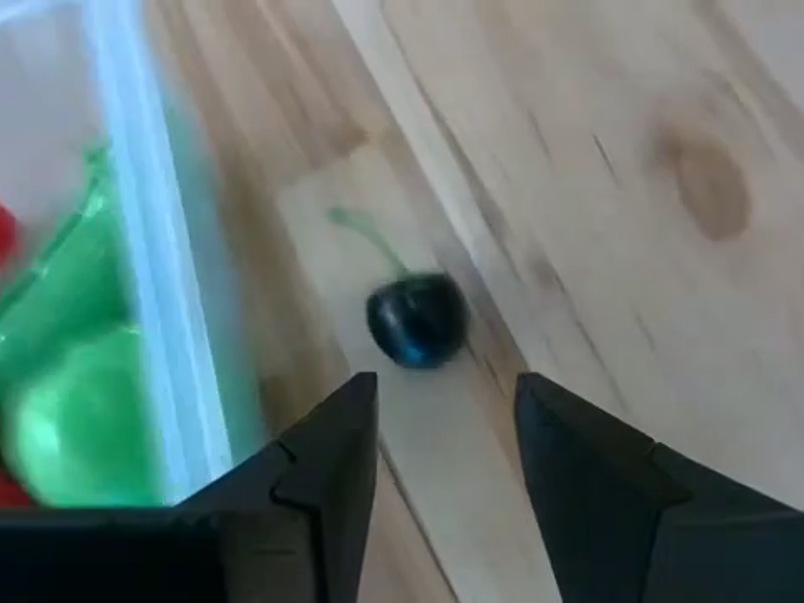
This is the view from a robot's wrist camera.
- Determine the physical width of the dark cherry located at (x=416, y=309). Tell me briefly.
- 0.026 m
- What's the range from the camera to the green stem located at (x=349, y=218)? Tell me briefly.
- It's about 0.157 m away.
